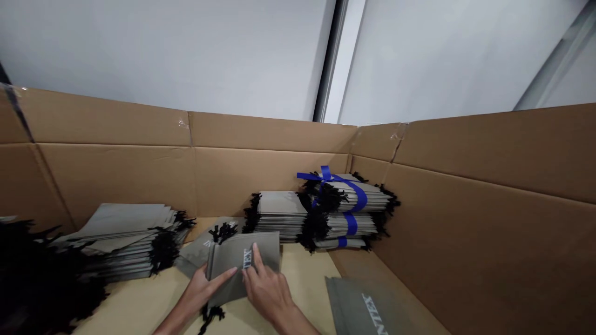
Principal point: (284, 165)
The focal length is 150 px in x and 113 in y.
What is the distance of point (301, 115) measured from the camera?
0.771m

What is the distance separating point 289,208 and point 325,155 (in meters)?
0.371

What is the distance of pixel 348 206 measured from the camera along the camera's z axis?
0.465 meters

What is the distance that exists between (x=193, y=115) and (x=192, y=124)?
4.2cm

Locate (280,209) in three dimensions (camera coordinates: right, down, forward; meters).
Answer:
(-0.015, 0.220, 0.554)

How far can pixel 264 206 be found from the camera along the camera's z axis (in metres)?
0.575

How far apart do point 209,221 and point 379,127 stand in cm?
90.1

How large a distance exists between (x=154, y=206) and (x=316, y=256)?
0.665 m

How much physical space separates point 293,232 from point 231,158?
464 millimetres

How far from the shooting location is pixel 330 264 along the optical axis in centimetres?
48.8

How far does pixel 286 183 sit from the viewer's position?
2.354 feet

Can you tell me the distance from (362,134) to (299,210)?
1.684ft

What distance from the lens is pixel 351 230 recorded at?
49.2cm

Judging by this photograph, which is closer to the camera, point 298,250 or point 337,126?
point 298,250

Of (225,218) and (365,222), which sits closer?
(365,222)

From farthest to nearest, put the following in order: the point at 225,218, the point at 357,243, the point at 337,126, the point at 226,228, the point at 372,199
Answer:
1. the point at 225,218
2. the point at 337,126
3. the point at 357,243
4. the point at 372,199
5. the point at 226,228

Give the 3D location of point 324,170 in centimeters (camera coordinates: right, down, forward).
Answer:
(17.3, 2.7, 62.8)

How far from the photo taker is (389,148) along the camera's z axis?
517 millimetres

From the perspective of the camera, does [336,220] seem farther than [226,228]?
Yes

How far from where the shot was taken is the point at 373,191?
0.489 meters

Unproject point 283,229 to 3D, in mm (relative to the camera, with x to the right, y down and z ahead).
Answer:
(-5, 308, 534)

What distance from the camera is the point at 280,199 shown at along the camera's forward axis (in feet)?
2.101

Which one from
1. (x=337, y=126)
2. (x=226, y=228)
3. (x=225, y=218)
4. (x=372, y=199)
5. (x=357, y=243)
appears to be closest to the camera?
(x=226, y=228)
